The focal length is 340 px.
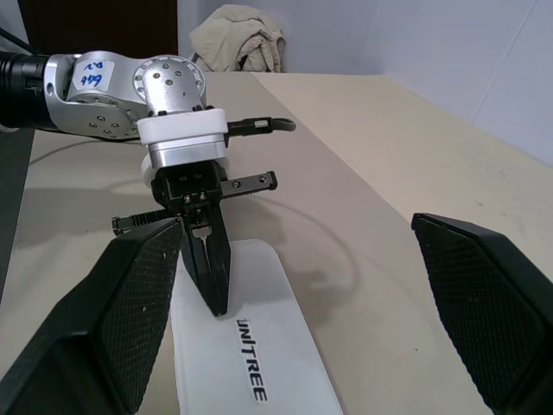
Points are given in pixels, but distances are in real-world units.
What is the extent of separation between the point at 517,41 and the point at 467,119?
16.2cm

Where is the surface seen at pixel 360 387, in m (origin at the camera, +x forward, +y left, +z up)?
(0.222, -0.058, -0.119)

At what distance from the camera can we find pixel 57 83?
250mm

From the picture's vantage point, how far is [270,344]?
0.241m

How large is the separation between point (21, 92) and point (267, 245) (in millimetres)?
233

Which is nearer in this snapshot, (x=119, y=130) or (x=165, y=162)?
(x=165, y=162)

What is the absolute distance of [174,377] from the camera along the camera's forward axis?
217 millimetres

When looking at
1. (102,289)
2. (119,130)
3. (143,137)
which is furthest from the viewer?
(119,130)

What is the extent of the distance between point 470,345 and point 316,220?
11.51 inches

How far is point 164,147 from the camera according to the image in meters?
0.214

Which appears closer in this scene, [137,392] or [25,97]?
[137,392]

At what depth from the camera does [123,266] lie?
0.220 ft

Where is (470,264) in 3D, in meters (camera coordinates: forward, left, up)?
(0.075, -0.044, -0.013)

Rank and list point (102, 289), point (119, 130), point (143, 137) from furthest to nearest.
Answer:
point (119, 130), point (143, 137), point (102, 289)

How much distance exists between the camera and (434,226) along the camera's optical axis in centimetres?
9.1

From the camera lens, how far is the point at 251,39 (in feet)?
3.969

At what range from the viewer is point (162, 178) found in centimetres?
23.6

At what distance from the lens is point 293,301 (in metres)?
0.272

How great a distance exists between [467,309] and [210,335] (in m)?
0.198

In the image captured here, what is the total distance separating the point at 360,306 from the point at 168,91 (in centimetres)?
22.5

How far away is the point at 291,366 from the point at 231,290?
3.03 inches

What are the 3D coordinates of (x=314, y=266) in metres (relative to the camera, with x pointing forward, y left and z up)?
(0.312, -0.039, -0.055)

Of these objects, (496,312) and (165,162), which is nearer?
(496,312)
